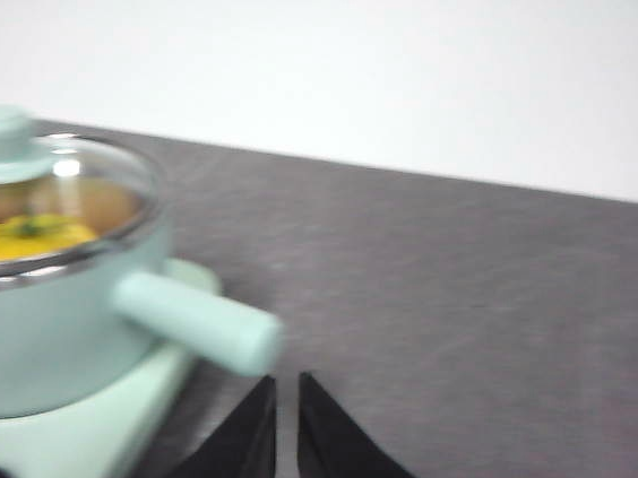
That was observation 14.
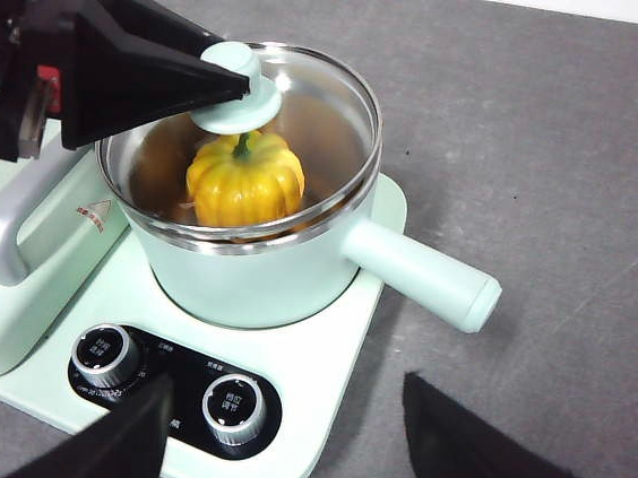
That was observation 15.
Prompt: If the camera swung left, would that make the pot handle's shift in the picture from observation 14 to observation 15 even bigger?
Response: Yes.

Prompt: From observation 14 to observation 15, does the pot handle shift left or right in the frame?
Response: Right.

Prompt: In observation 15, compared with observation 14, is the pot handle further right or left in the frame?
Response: Right.

